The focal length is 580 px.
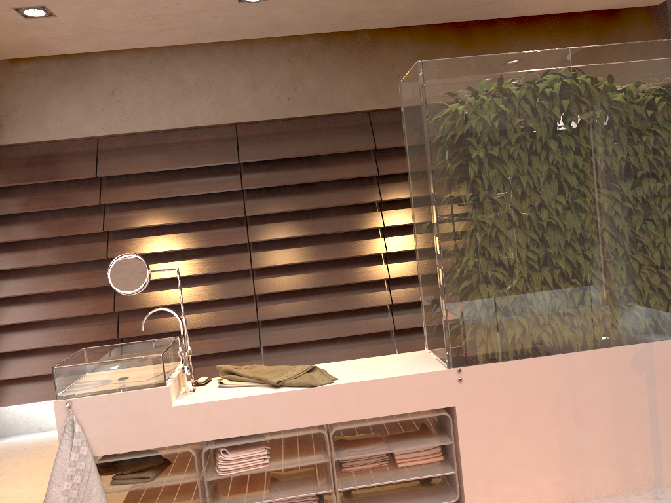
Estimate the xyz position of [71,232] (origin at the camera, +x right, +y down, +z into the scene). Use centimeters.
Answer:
(-183, -13, 402)

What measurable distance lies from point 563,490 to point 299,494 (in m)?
1.07

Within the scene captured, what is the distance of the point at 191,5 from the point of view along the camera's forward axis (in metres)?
3.21

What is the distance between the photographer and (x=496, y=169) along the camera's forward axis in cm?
226

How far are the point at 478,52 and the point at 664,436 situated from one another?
9.67 ft

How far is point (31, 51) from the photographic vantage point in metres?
3.67

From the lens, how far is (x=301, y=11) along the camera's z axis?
349cm

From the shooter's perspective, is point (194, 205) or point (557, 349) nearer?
point (557, 349)

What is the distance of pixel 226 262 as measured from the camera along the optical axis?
164 inches

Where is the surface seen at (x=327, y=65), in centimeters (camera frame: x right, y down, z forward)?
(-5, -134, 420)

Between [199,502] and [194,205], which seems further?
[194,205]

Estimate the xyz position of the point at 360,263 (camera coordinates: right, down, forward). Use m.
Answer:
(0.19, 0.09, 4.28)

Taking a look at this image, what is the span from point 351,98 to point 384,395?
2574mm

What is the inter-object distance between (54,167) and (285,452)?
279cm

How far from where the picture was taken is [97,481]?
2142 mm

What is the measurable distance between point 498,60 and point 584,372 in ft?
4.21

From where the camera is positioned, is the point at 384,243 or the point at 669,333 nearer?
the point at 669,333

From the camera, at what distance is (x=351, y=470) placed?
7.92ft

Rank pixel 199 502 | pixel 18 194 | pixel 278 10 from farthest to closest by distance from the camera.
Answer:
pixel 18 194 > pixel 278 10 > pixel 199 502

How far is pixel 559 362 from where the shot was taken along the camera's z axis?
7.63 feet

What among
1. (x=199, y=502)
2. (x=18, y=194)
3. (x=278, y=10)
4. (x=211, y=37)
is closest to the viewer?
(x=199, y=502)

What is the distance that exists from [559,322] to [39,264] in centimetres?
339

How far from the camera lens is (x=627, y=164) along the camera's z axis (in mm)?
2309
